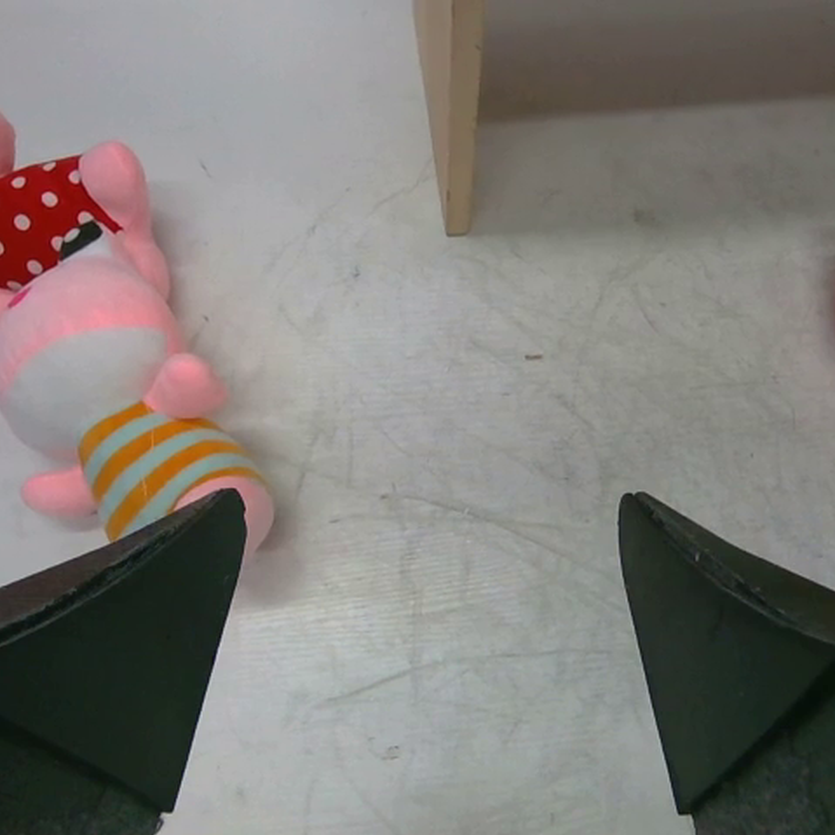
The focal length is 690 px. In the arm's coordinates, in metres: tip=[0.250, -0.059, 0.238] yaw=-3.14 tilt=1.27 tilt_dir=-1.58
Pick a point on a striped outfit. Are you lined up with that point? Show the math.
Striped outfit: at (143, 457)
Going straight down, the gripper lands at: (436, 619)
Offset right in the image: about -0.134 m
Offset up in the image: about 0.061 m
Image right, in the arm's axes = (cos(yaw), sin(yaw)) = (cos(-3.14), sin(-3.14)) = (-1.000, -0.002)
Image up, in the arm's axes = (-sin(yaw), cos(yaw)) = (0.002, -1.000)
Move = offset right * image right + offset up * image up = -0.134 * (-1.000, -0.002) + 0.061 * (0.002, -1.000) = (0.134, -0.061) m
New position = tip + move = (0.250, -0.059) + (0.134, -0.061) = (0.384, -0.120) m
Length of the move = sqrt(0.134^2 + (-0.061)^2) = 0.147 m
Lined up (within 0.02 m)? 0.147 >= 0.02, so no
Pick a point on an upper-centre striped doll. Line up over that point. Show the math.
Upper-centre striped doll: at (98, 384)
Going straight down, the gripper lands at: (436, 619)
Offset right in the image: about -0.157 m
Offset up in the image: about 0.092 m
Image right, in the arm's axes = (cos(yaw), sin(yaw)) = (cos(-3.14), sin(-3.14)) = (-1.000, -0.002)
Image up, in the arm's axes = (-sin(yaw), cos(yaw)) = (0.002, -1.000)
Move = offset right * image right + offset up * image up = -0.157 * (-1.000, -0.002) + 0.092 * (0.002, -1.000) = (0.157, -0.092) m
New position = tip + move = (0.250, -0.059) + (0.157, -0.092) = (0.407, -0.151) m
Length of the move = sqrt(0.157^2 + (-0.092)^2) = 0.182 m
Lined up already (within 0.02 m)? 0.182 >= 0.02, so no
